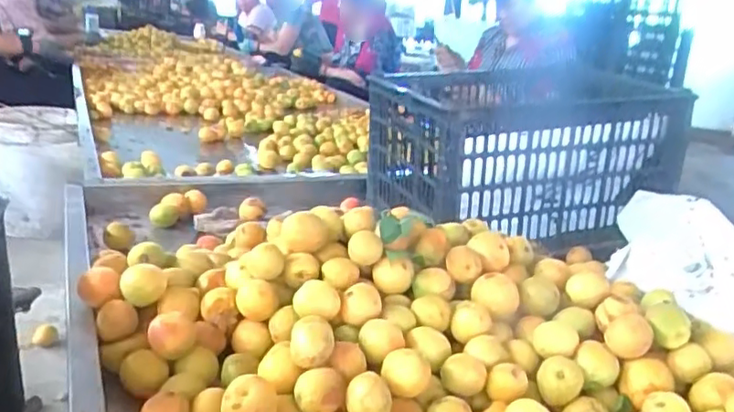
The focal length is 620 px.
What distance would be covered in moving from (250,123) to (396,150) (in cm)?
79.4

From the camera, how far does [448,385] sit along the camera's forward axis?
605 millimetres

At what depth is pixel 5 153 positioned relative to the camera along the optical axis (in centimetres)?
187.8

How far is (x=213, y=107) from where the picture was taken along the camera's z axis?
2114mm

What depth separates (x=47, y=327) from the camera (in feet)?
4.628

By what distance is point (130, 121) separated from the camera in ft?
6.273

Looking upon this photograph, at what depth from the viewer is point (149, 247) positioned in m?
0.735

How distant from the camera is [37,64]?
2168 millimetres

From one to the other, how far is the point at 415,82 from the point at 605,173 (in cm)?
40.8

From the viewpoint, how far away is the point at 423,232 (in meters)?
0.761

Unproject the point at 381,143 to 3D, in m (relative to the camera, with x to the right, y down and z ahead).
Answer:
(0.029, -0.123, 1.229)

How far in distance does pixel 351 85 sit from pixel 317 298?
2.133 m

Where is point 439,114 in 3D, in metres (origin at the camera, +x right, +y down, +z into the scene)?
(0.130, -0.164, 1.117)

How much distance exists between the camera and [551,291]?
2.358ft

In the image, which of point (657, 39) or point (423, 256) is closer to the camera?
point (423, 256)

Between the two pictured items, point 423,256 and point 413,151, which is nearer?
point 423,256

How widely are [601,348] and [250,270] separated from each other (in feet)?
1.269

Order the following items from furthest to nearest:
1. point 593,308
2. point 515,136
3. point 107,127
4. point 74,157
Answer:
point 74,157
point 107,127
point 515,136
point 593,308

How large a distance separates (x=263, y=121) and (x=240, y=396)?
1472mm

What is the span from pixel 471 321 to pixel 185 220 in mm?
597

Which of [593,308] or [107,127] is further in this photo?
[107,127]

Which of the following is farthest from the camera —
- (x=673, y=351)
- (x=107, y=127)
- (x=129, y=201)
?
(x=107, y=127)

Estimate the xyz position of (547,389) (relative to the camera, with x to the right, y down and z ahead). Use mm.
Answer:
(179, 181, 610)
